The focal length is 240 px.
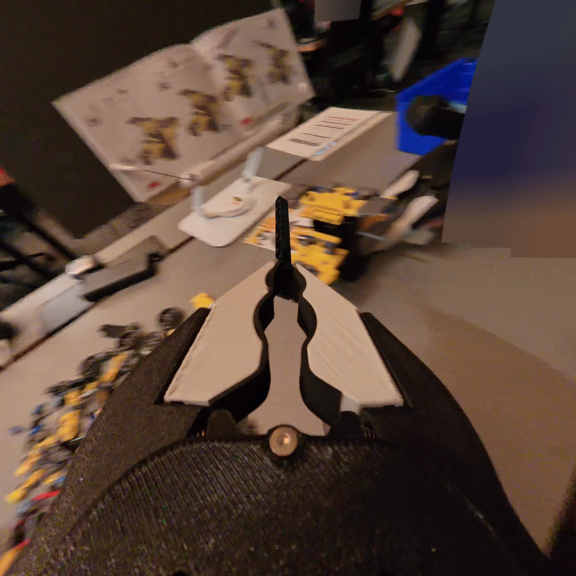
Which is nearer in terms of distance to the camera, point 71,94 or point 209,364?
point 209,364

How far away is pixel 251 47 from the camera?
14.36 inches

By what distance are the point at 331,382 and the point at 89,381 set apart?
398 mm

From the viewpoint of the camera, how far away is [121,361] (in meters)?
0.327

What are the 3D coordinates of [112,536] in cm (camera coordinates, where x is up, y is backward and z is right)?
(-4.1, -4.0, -2.9)

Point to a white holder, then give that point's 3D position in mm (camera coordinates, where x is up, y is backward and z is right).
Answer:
(230, 212), at (162, -516, -122)

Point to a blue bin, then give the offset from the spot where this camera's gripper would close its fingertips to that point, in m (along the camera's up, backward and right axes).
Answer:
(441,83), offset (0.417, -0.356, 0.323)

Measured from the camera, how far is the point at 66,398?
32.6 centimetres

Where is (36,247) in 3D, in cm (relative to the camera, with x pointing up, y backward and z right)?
(38.2, -228.5, -238.1)

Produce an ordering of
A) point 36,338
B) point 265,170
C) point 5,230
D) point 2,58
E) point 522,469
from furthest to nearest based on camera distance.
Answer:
point 5,230 > point 265,170 > point 36,338 > point 2,58 > point 522,469

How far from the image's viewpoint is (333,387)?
2.64 inches

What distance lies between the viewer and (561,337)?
0.246 meters

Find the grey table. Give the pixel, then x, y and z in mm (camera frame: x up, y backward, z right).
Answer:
[436,311], at (-29, -292, 180)

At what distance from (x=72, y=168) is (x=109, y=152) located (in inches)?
1.80

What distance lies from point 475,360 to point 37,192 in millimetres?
521

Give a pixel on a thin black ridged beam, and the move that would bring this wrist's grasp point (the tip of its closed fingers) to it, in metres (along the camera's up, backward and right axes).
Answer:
(282, 227), offset (0.026, -0.011, -0.004)

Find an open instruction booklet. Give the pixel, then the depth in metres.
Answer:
[187, 103], 0.331 metres

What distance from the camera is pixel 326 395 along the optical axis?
6.8 cm

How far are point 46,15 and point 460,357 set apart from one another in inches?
22.41

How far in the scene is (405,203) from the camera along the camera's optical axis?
342 mm

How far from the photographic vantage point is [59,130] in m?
0.280

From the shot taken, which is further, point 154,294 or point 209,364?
point 154,294
